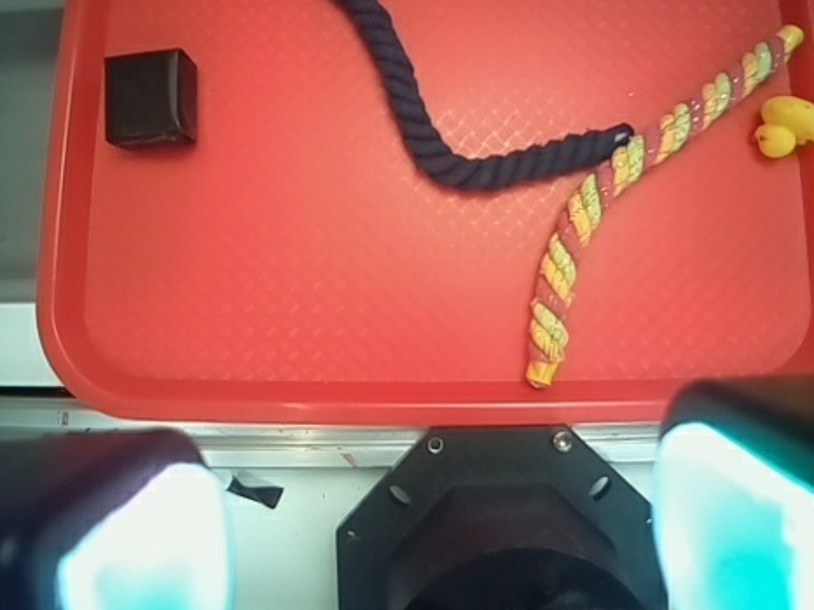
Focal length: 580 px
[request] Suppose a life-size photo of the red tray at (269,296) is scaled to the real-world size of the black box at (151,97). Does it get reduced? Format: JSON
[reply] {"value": "yes"}
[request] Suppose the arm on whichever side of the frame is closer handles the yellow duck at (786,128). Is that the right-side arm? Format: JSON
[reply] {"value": "yes"}
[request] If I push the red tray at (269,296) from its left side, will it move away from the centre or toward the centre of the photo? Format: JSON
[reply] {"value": "toward the centre"}
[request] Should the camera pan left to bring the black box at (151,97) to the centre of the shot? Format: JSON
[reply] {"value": "yes"}
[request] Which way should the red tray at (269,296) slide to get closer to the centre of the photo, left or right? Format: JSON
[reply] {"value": "right"}
